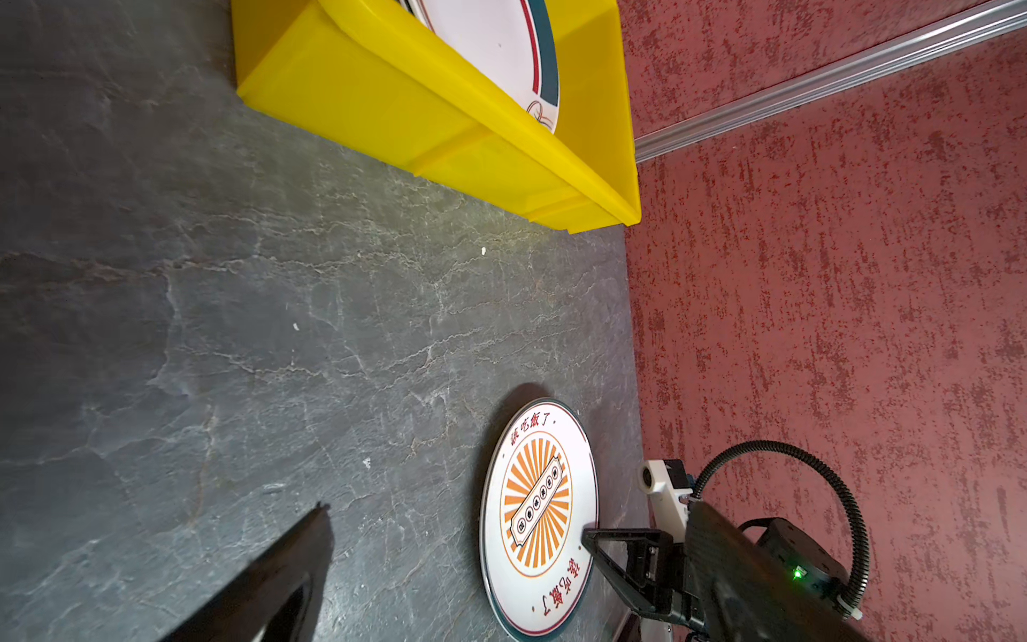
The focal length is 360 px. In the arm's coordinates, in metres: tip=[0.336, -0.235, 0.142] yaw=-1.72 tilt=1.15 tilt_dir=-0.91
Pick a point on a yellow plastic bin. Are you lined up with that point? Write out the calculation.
Yellow plastic bin: pixel (344, 68)
Spot straight below the gripper: (273, 480)
Gap right in the image ~ -0.027 m, ignoring height (the point only appears right of the landing spot because of the viewpoint)
Gap up in the image ~ 0.153 m
Image right, in the arm's axes = (cos(yaw), sin(yaw)) = (cos(-1.72), sin(-1.72)) = (-0.149, -0.989)
Image up, in the arm's axes = (-sin(yaw), cos(yaw)) = (0.989, -0.149)
Move = gap right * image right + gap up * image up = -0.027 * (-0.149, -0.989) + 0.153 * (0.989, -0.149) = (0.155, 0.004) m
Goal = tip + move = (0.336, -0.235) + (0.155, 0.004) = (0.491, -0.231) m
Length of the move = sqrt(0.155**2 + 0.004**2) = 0.155 m
Lined up (within 0.02 m)? 0.155 >= 0.02, so no
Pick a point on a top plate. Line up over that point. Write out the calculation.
Top plate: pixel (539, 498)
Spot straight below the gripper: (273, 480)
Gap right in the image ~ 0.231 m
Gap up in the image ~ -0.042 m
Image right, in the arm's axes = (cos(yaw), sin(yaw)) = (cos(-1.72), sin(-1.72)) = (-0.149, -0.989)
Image up, in the arm's axes = (-sin(yaw), cos(yaw)) = (0.989, -0.149)
Move = gap right * image right + gap up * image up = 0.231 * (-0.149, -0.989) + (-0.042) * (0.989, -0.149) = (-0.076, -0.222) m
Goal = tip + move = (0.336, -0.235) + (-0.076, -0.222) = (0.260, -0.457) m
Length of the move = sqrt((-0.076)**2 + (-0.222)**2) = 0.235 m
Lined up before moving (within 0.02 m)? 0.235 >= 0.02, so no
